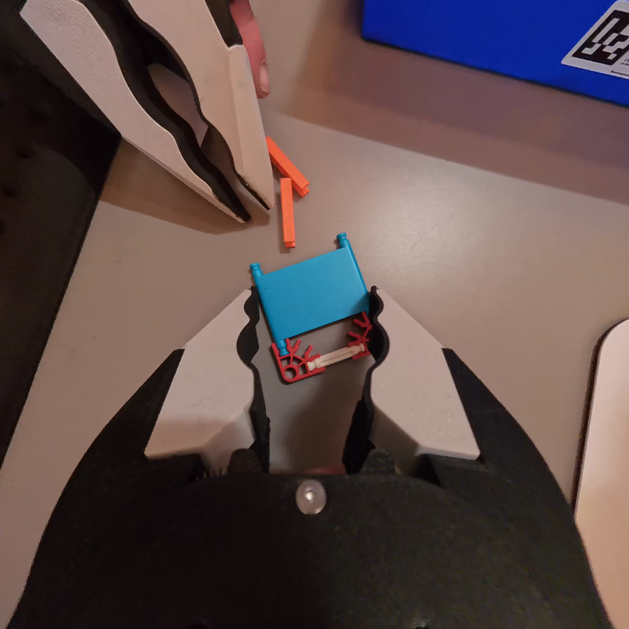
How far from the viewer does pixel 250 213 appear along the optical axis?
159 mm

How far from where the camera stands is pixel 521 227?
15.9 cm

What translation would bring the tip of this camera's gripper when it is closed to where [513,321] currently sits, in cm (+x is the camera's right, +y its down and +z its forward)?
(11.6, 1.9, 0.1)

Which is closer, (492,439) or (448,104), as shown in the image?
(492,439)

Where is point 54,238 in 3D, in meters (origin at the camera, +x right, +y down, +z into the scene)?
(-0.143, -0.041, 0.145)

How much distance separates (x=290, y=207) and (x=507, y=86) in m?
0.16

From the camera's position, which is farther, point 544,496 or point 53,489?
point 53,489

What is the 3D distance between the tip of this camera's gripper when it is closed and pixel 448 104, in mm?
143

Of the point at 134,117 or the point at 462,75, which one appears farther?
the point at 462,75

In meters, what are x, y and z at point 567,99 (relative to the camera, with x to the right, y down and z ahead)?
(0.158, -0.135, 0.165)

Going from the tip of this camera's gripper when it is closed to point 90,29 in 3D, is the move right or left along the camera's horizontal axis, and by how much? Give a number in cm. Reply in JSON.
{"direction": "left", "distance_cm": 8.1}

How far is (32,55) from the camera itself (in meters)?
0.10

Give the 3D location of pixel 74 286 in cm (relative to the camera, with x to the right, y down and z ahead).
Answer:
(-14.0, -1.6, 15.4)

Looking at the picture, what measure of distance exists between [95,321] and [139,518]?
0.480 ft

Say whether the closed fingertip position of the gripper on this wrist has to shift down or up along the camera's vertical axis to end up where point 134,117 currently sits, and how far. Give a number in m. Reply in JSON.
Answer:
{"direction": "up", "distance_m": 0.070}

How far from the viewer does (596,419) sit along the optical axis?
0.479ft

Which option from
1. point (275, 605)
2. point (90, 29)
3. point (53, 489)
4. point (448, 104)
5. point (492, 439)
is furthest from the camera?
point (448, 104)

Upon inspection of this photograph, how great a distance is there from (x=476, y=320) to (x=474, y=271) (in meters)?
0.03

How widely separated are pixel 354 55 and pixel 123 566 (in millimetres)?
246

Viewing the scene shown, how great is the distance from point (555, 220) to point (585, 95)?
8.4 centimetres

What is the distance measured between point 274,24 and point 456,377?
0.767 feet

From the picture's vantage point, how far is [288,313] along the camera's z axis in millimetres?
147

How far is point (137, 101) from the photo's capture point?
0.359 ft

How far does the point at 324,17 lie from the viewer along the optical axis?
169mm

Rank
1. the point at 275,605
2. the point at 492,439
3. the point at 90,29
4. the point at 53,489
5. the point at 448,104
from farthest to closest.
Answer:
the point at 448,104, the point at 53,489, the point at 90,29, the point at 492,439, the point at 275,605

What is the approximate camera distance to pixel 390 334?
9.7 cm

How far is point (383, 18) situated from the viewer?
0.15m
